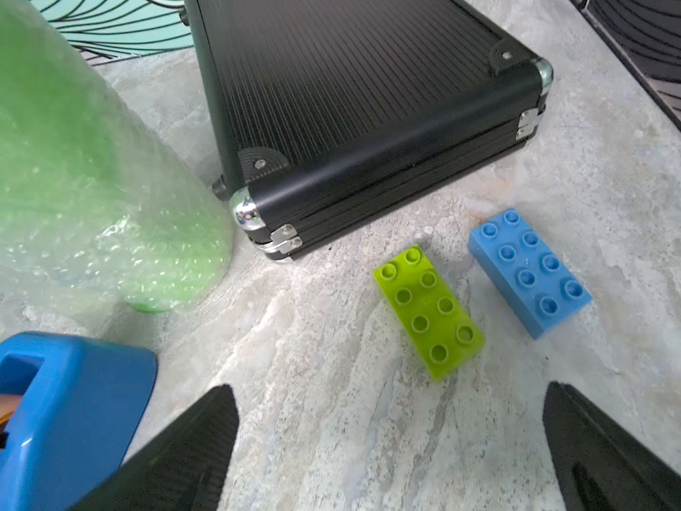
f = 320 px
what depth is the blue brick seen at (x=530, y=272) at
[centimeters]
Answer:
It's about 17.8 centimeters away.
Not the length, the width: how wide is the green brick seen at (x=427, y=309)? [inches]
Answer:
The green brick seen at (x=427, y=309): about 1.2 inches.
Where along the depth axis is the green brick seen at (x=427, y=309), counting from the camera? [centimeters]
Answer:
It's about 17.7 centimeters away.
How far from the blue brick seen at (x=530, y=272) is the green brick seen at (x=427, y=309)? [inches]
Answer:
I get 2.3 inches.
